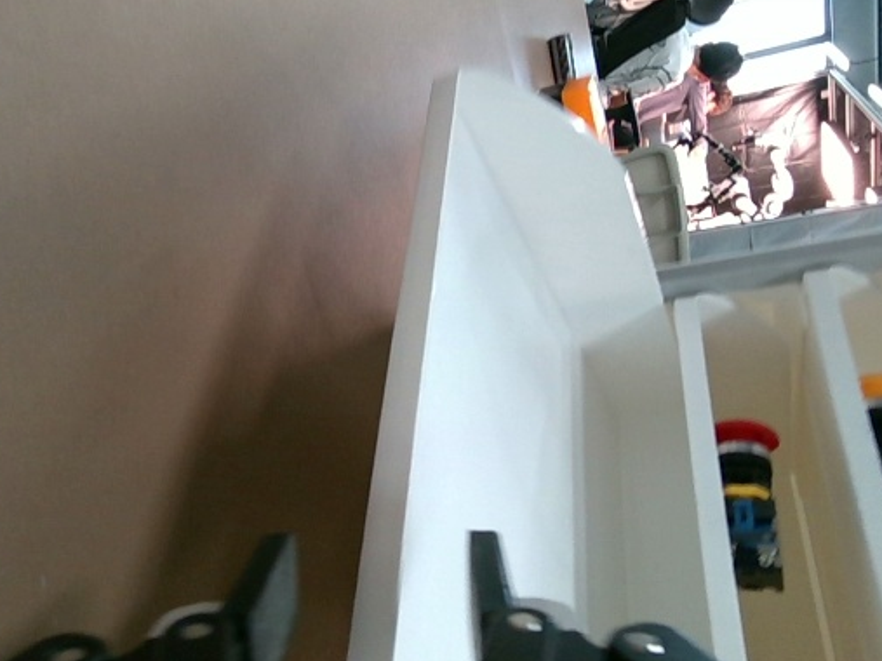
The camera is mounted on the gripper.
- Give the lateral move that would center the gripper on the red-capped button.
- Right 168 mm.
- How much more must the gripper move forward for its fingers to be level with the red-capped button?
- 162 mm.
